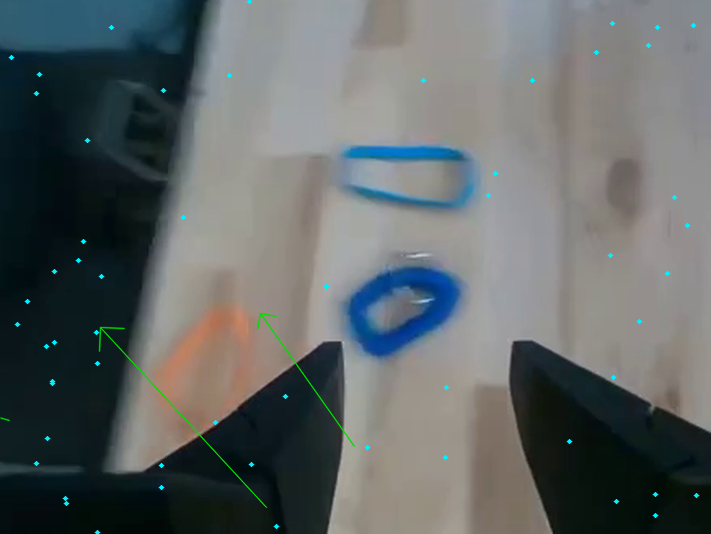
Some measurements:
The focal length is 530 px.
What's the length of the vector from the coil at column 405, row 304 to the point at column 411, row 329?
1.5 cm
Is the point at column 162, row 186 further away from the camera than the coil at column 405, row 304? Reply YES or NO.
YES
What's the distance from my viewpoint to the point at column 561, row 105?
27.2 cm
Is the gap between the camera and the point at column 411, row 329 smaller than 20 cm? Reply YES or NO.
NO
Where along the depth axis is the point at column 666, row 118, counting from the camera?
25.5 cm
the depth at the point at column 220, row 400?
27.8 cm
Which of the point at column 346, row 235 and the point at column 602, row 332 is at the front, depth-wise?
the point at column 602, row 332
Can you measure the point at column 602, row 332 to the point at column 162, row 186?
25.1 cm
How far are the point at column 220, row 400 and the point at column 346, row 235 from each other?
10.8 cm
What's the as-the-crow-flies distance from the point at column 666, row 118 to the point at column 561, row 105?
5.1 cm
